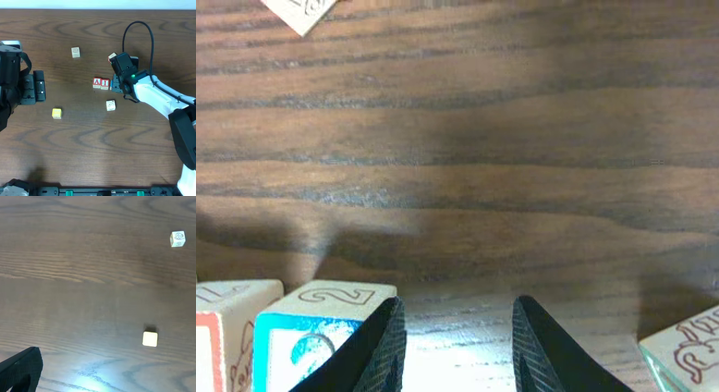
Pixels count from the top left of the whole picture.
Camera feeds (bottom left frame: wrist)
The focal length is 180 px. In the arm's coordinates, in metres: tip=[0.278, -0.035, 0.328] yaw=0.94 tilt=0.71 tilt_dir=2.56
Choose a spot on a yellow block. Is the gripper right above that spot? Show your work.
Yellow block: pixel (150, 339)
Where the gripper would land: (125, 343)
Error right in the image ≈ 0.054 m
Error up in the image ≈ 0.011 m
Image right, in the arm's axes = (cos(yaw), sin(yaw)) = (cos(0.94), sin(0.94)) = (0.590, 0.808)
Image up, in the arm's axes = (-sin(yaw), cos(yaw)) = (-0.808, 0.590)
Move = error right × image right + error up × image up = 0.054 × (0.590, 0.808) + 0.011 × (-0.808, 0.590) = (0.023, 0.050) m
Goal = tip + move = (0.278, -0.035) + (0.023, 0.050) = (0.301, 0.015) m
Distance to move = √(0.023² + 0.050²) = 0.055 m
Lined up (within 0.02 m)? 0.055 ≥ 0.02, so no
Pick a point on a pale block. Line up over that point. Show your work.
Pale block: pixel (178, 238)
Where the gripper would land: (125, 343)
Error right in the image ≈ 0.131 m
Error up in the image ≈ 0.257 m
Image right, in the arm's axes = (cos(yaw), sin(yaw)) = (cos(0.94), sin(0.94)) = (0.590, 0.808)
Image up, in the arm's axes = (-sin(yaw), cos(yaw)) = (-0.808, 0.590)
Move = error right × image right + error up × image up = 0.131 × (0.590, 0.808) + 0.257 × (-0.808, 0.590) = (-0.130, 0.257) m
Goal = tip + move = (0.278, -0.035) + (-0.130, 0.257) = (0.148, 0.222) m
Distance to move = √((-0.130)² + 0.257²) = 0.288 m
Lined up already (within 0.02 m)? 0.288 ≥ 0.02, so no
